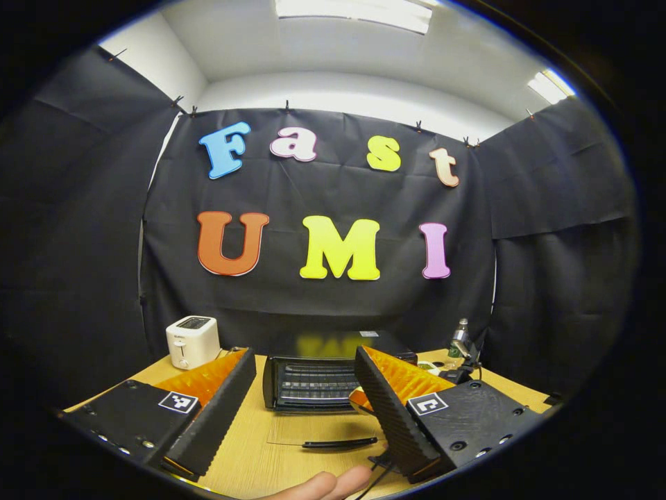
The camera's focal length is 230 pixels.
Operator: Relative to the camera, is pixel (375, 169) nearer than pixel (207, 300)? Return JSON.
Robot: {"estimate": false}
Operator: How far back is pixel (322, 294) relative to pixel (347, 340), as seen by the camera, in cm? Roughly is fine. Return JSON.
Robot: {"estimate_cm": 32}
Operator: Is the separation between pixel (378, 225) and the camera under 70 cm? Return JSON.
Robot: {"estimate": false}
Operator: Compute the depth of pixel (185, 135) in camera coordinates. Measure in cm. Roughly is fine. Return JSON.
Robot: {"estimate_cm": 78}
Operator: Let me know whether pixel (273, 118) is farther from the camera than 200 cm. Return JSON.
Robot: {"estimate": false}
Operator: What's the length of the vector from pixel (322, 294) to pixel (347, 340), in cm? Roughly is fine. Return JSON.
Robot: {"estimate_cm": 34}
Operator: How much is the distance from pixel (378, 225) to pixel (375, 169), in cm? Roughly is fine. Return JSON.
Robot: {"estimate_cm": 31}
